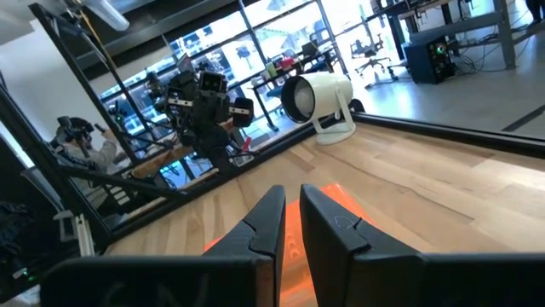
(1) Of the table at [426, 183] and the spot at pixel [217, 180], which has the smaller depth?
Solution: The table at [426, 183].
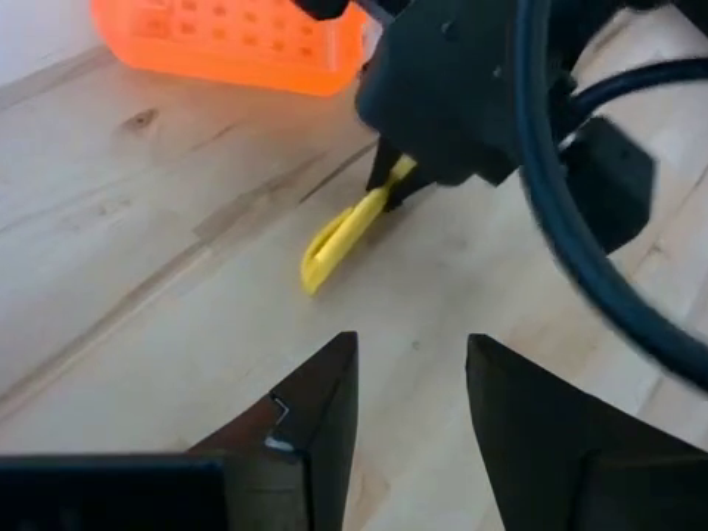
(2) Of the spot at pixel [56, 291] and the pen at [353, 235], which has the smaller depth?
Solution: The spot at pixel [56, 291].
